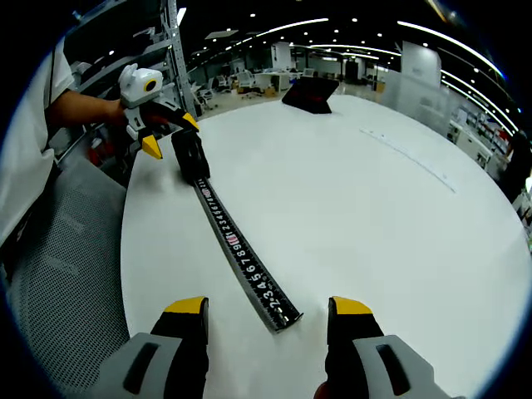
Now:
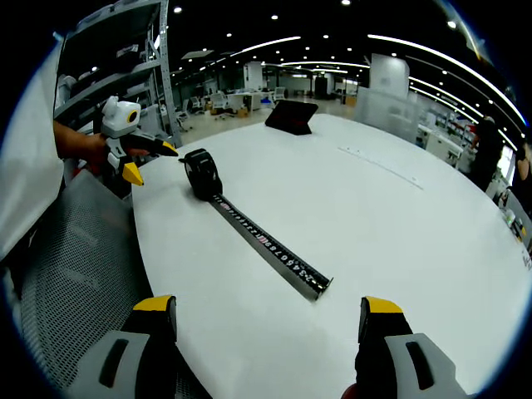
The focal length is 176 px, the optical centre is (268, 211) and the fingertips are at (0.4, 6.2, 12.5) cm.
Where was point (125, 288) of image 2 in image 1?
[106, 279]
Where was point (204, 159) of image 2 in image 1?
[189, 138]
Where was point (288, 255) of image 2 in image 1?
[257, 266]
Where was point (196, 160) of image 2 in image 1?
[182, 140]
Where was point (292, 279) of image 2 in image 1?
[255, 299]
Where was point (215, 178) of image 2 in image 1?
[201, 160]
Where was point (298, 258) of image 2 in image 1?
[267, 273]
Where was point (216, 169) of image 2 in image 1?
[202, 151]
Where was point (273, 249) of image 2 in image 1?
[240, 255]
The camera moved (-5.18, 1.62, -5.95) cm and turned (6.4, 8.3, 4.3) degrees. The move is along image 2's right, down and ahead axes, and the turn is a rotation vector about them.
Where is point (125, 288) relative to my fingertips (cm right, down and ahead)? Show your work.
Match in image 1: (106, 279)
Lens distortion: too large to triangulate
Depth ~ 17.5 cm
Right of the camera ~ -20.7 cm
Down from the camera ~ 11.3 cm
Offset = (right, down, depth) - fingertips = (-20.7, 11.3, 17.5) - (0.4, 6.2, 12.5) = (-21.1, 5.1, 5.0) cm
Between the fingers? no
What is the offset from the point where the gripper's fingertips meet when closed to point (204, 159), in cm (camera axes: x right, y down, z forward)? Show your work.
Match in image 1: (189, 138)
Lens distortion: too large to triangulate
Depth ~ 28.8 cm
Right of the camera ~ -11.3 cm
Down from the camera ~ -9.2 cm
Offset = (right, down, depth) - fingertips = (-11.3, -9.2, 28.8) - (0.4, 6.2, 12.5) = (-11.7, -15.4, 16.3) cm
Between the fingers? no
